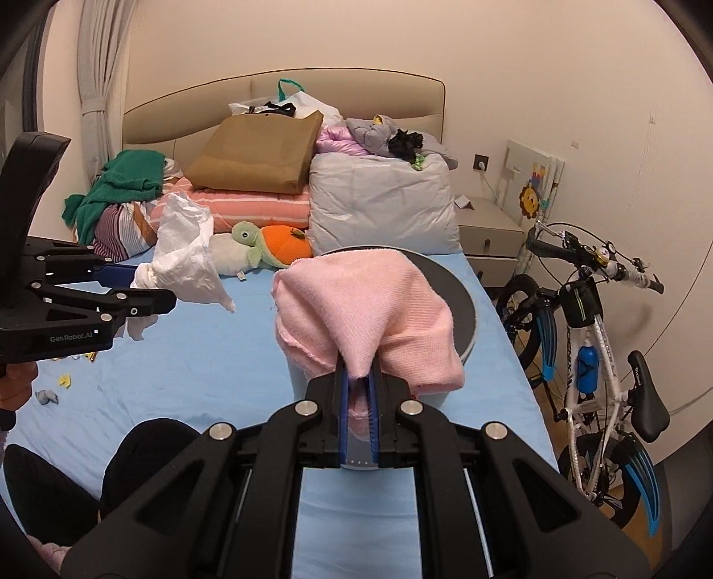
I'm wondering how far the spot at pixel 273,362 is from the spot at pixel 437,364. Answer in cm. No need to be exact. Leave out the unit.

49

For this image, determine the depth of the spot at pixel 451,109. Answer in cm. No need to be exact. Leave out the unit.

108

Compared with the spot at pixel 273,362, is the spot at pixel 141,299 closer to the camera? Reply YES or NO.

YES

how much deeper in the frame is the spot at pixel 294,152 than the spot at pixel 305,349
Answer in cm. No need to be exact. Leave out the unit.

63

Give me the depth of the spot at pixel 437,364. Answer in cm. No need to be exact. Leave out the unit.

11

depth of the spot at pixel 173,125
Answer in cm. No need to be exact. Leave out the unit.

97

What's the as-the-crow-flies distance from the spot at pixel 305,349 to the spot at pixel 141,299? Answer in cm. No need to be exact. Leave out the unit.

11

